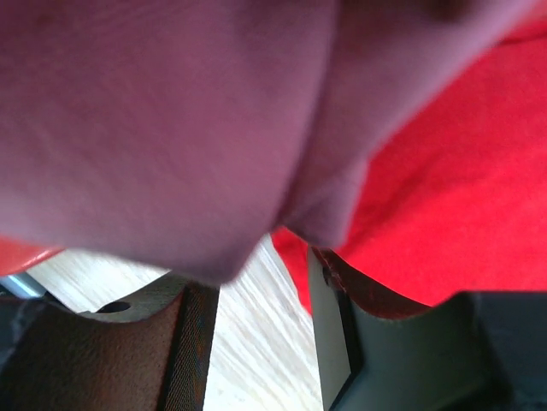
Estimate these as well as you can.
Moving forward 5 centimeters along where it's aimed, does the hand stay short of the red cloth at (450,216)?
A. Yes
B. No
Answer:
B
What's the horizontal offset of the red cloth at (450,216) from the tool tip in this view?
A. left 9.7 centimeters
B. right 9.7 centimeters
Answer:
B
